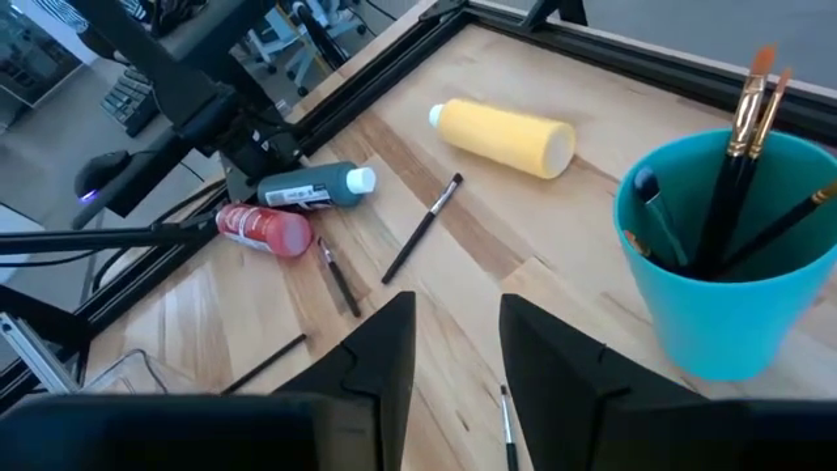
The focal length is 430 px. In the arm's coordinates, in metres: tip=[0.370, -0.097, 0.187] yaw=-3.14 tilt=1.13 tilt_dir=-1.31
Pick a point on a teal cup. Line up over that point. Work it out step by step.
Teal cup: pixel (726, 255)
Spot straight below the gripper: (600, 468)
Gap right in the picture ≈ 0.090 m
Gap up in the picture ≈ 0.068 m
Picture right, in the arm's axes = (cos(yaw), sin(yaw)) = (cos(-3.14), sin(-3.14)) = (-1.000, -0.002)
Picture up, in the arm's axes = (-sin(yaw), cos(yaw)) = (0.002, -1.000)
Move = gap right × picture right + gap up × picture up = 0.090 × (-1.000, -0.002) + 0.068 × (0.002, -1.000) = (-0.090, -0.068) m
Goal = tip + move = (0.370, -0.097) + (-0.090, -0.068) = (0.280, -0.165) m
Length of the move = √((-0.090)² + (-0.068)²) = 0.113 m
Lined up before moving (within 0.02 m)? 0.113 ≥ 0.02, so no
